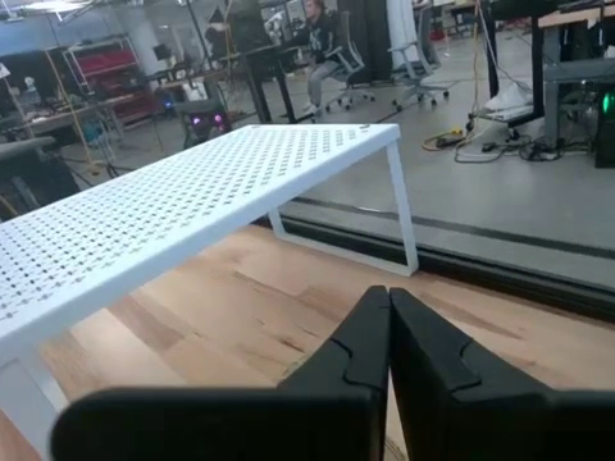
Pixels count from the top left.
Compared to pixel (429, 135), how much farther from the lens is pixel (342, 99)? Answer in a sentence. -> It's 183 cm deeper.
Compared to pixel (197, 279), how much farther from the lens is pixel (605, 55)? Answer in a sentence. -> It's 187 cm deeper.
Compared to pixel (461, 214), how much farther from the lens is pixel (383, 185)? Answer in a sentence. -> It's 74 cm deeper.
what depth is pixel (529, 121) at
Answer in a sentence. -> It's 308 cm away.
